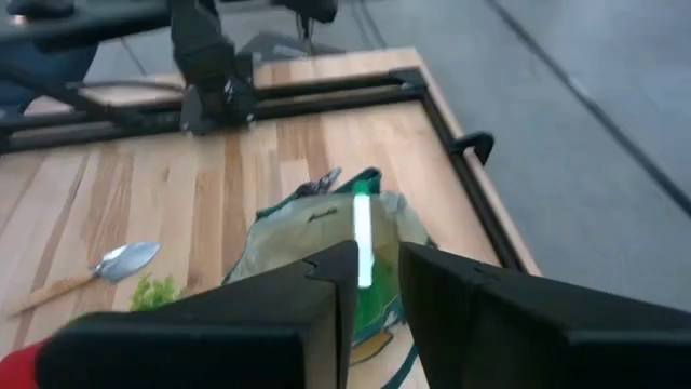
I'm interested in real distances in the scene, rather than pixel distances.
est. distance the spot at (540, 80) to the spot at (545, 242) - 1.195 m
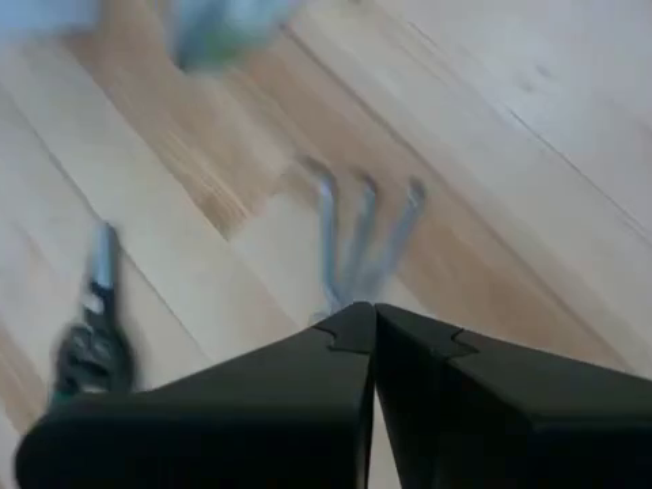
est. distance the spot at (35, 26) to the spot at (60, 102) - 0.035 m
